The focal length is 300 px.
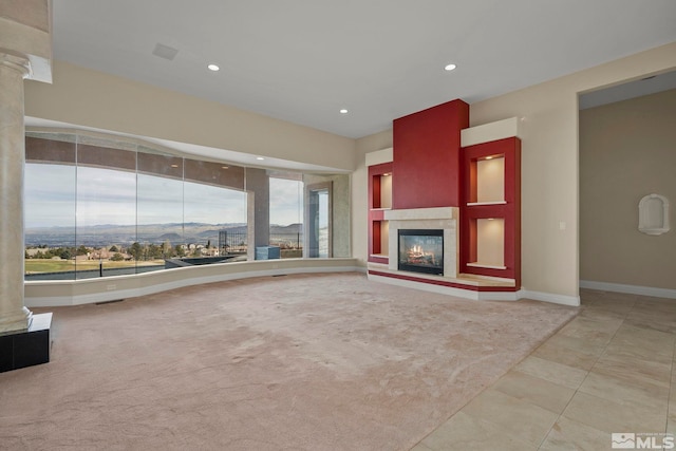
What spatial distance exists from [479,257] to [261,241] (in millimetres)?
5354

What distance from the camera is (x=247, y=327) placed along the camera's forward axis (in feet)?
12.5

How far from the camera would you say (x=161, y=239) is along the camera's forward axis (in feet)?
21.1

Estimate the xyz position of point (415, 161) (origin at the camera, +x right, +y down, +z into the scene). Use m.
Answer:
(1.72, -1.43, 6.64)

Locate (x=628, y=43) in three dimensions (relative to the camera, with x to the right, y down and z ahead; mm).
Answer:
(4022, -2511, 4145)

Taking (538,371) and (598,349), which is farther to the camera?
(598,349)

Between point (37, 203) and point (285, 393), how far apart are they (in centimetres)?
570

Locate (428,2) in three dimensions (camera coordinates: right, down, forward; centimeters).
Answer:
(101, -248, 334)

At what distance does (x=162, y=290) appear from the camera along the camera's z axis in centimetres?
586

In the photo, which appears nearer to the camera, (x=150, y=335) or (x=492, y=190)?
(x=150, y=335)

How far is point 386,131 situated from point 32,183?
730 centimetres

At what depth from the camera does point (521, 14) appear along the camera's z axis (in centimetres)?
353

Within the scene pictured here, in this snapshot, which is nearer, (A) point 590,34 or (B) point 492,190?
(A) point 590,34

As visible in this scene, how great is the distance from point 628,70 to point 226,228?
26.9ft

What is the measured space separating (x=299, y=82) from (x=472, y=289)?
189 inches

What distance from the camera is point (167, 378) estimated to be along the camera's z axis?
254 cm

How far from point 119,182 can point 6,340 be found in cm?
383

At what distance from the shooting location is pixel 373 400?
2.22 metres

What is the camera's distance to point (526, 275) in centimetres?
548

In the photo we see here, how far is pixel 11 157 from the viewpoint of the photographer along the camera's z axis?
2.89 meters

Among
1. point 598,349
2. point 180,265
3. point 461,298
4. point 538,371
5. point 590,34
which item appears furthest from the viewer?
point 180,265

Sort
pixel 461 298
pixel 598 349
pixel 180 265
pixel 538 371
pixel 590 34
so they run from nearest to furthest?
1. pixel 538 371
2. pixel 598 349
3. pixel 590 34
4. pixel 461 298
5. pixel 180 265

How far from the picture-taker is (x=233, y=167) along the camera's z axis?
775 centimetres
